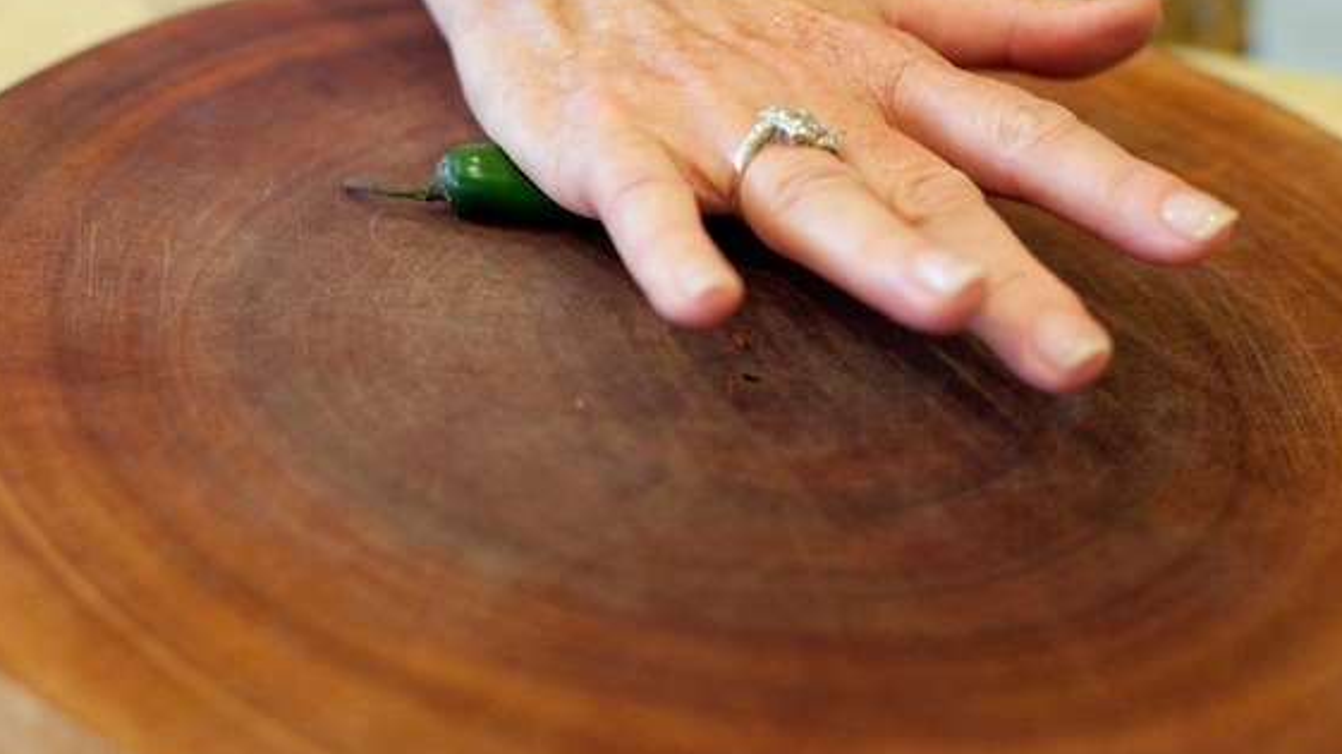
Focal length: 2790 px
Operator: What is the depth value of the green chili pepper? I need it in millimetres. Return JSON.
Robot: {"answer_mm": 634}
